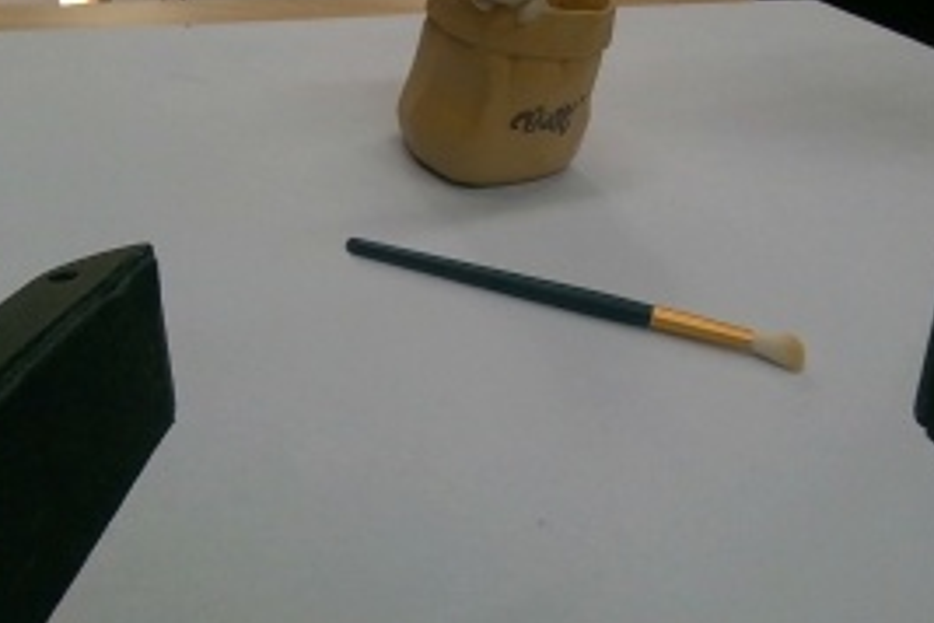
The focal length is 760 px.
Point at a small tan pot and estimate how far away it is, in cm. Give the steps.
Pixel: (498, 89)
Edge pixels: (416, 52), (589, 97)
Size in the image = √((589 − 416)² + (97 − 52)²) = 179 px
True size ≈ 7.5 cm
Depth = focal length × true size ÷ size in the image = 760 × 7.5 ÷ 179 = 31.8 cm
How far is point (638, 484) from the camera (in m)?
0.21
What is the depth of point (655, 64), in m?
0.50
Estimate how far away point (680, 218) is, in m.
0.34
